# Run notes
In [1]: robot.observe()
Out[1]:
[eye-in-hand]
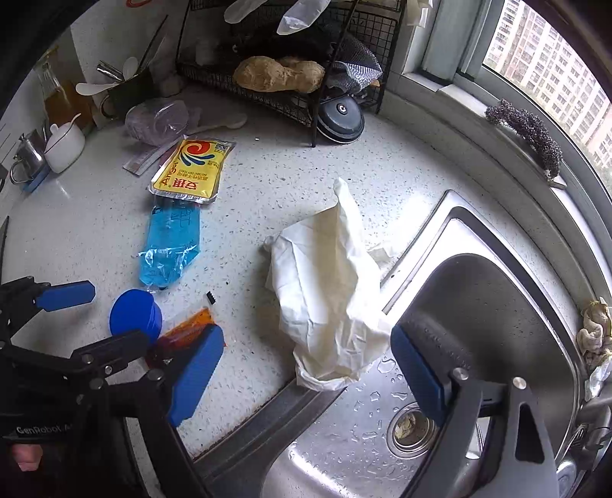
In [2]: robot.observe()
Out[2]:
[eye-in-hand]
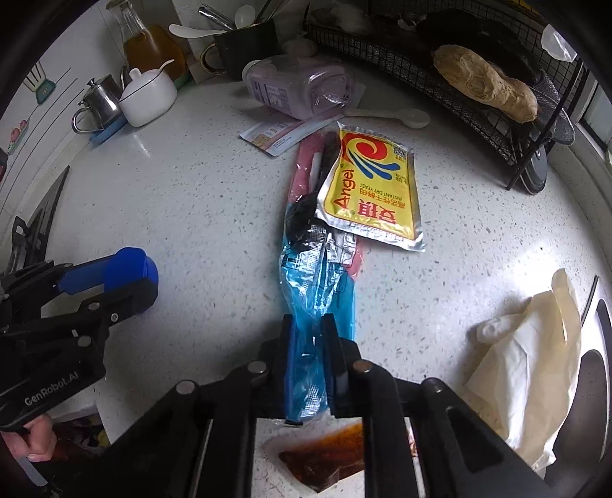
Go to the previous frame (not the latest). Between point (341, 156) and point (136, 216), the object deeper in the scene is point (341, 156).
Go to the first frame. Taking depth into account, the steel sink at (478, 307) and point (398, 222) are 115 millimetres apart.
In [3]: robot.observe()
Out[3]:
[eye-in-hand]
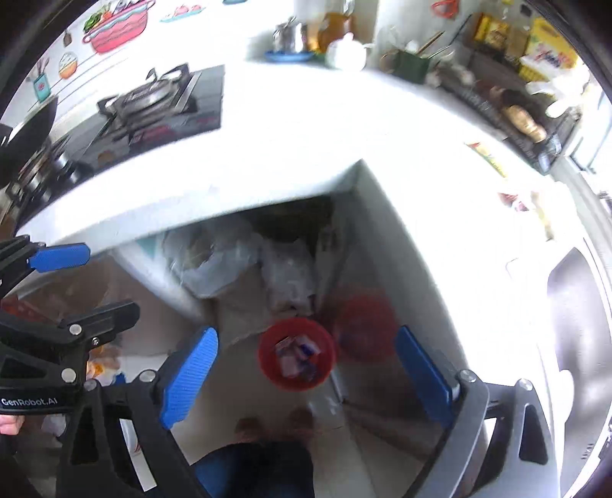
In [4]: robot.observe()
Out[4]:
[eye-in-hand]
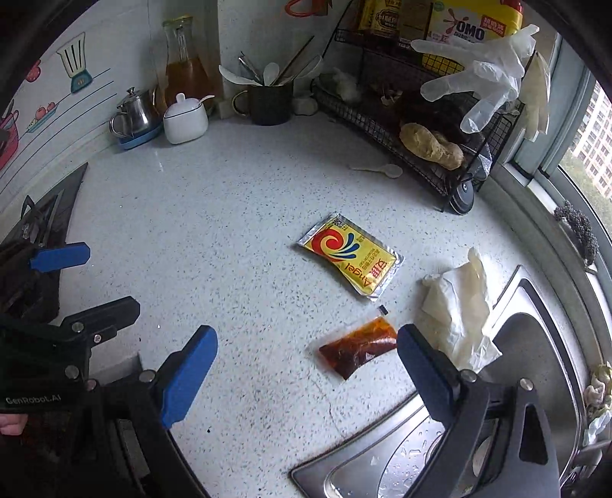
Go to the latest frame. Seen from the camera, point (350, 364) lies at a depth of 173 millimetres.
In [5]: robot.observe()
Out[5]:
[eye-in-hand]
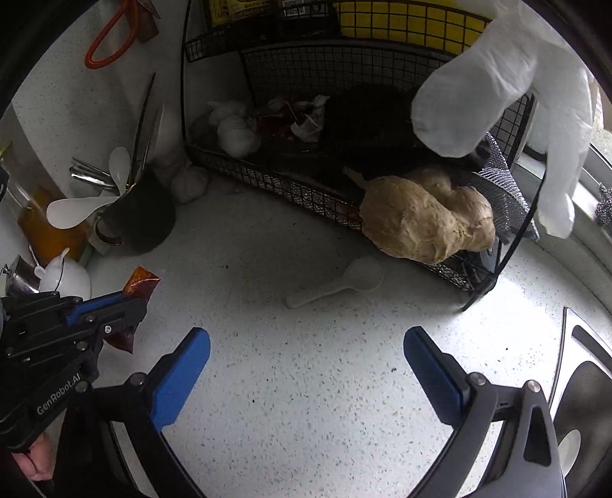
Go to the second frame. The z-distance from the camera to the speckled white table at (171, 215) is 164 millimetres.
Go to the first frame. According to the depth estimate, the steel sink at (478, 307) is 178 millimetres from the camera.
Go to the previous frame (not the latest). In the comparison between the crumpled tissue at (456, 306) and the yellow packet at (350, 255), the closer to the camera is the crumpled tissue.
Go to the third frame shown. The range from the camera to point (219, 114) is 240 millimetres.
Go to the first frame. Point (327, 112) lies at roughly 213 millimetres from the camera.
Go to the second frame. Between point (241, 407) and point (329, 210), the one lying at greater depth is point (329, 210).
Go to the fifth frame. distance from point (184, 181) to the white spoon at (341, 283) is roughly 241 millimetres
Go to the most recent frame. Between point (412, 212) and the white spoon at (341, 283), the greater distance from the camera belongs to the white spoon at (341, 283).
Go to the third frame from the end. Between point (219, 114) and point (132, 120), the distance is 179 millimetres.
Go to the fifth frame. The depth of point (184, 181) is 268 millimetres.
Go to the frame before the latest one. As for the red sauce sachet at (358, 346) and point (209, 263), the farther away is point (209, 263).
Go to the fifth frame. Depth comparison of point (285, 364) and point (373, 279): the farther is point (373, 279).
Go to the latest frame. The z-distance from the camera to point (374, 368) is 156 millimetres.
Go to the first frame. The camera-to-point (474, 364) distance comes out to 150 millimetres.
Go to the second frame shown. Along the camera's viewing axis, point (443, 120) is 179 millimetres out.
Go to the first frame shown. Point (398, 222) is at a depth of 200 millimetres.
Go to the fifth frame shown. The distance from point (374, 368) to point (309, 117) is 230 millimetres.
